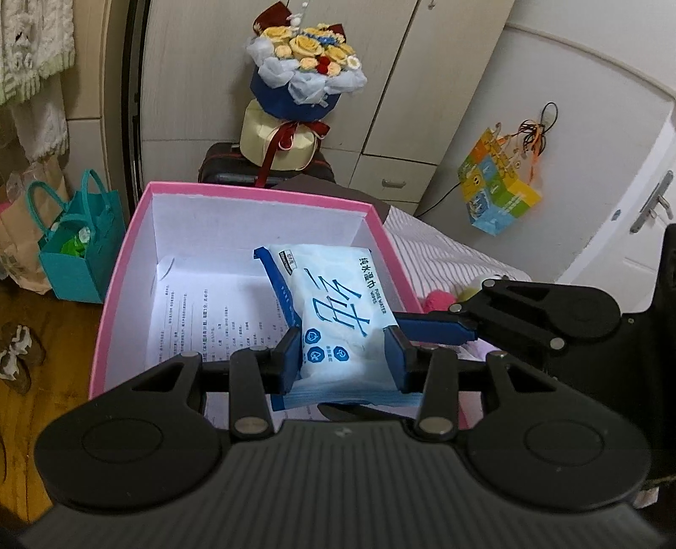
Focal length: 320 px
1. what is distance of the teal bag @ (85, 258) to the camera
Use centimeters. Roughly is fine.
It's roughly 57 centimeters from the lens.
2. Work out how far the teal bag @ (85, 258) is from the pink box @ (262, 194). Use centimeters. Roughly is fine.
Looks like 63 centimeters.
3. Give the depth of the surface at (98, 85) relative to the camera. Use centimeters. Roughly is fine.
Maybe 62 centimeters.
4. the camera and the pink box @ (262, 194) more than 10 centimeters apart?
Yes.
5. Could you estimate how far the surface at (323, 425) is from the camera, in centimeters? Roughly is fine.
It's 6 centimeters away.
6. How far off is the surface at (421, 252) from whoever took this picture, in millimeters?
Around 456 millimeters.
